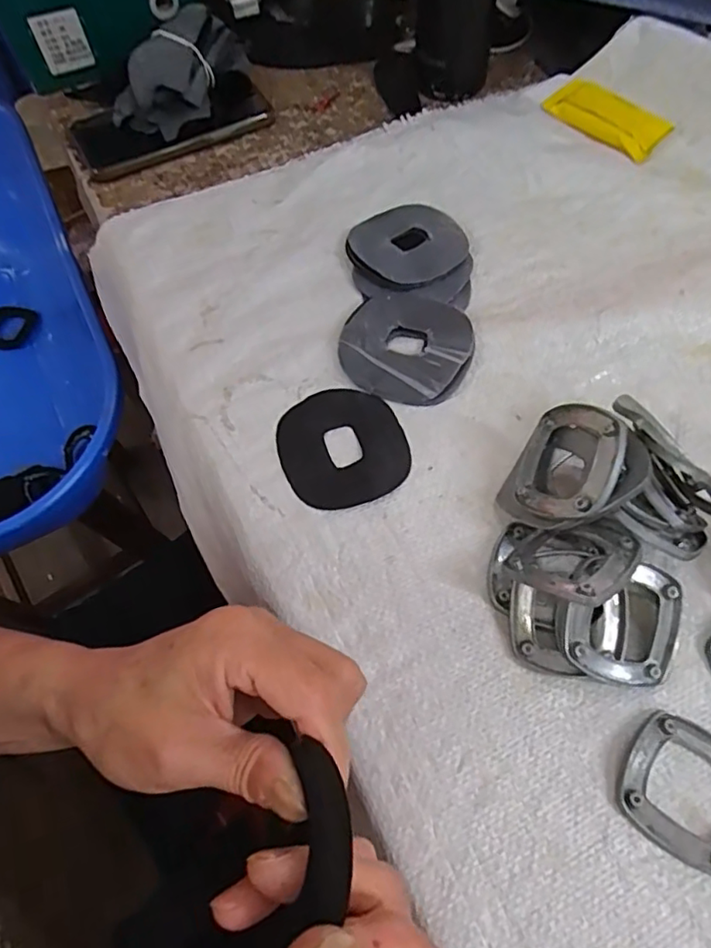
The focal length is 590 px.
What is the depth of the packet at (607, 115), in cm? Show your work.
Edge pixels: (557, 90), (657, 144)
Physical span ≈ 9.4 cm
Apparent span = √((657 - 557)² + (144 - 90)²) = 114 px
Depth = focal length · physical span / apparent span = 590 · 9.4 / 114 = 48.6 cm
